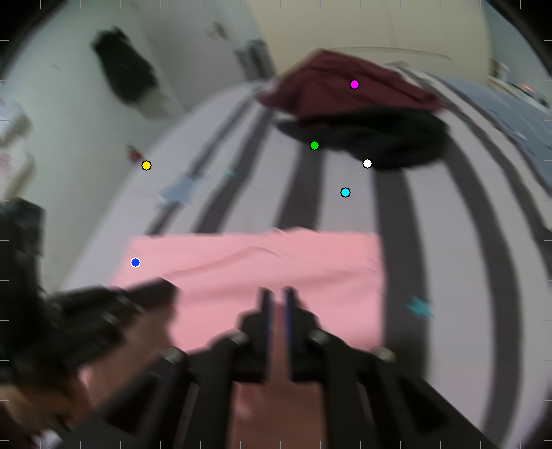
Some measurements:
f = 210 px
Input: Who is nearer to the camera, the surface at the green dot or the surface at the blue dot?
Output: The surface at the blue dot
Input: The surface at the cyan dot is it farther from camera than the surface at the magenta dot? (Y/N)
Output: N
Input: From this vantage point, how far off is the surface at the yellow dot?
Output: ~47.8 centimeters
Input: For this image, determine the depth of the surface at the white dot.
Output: ~21.9 centimeters
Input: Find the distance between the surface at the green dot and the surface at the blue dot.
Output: ~28.4 centimeters
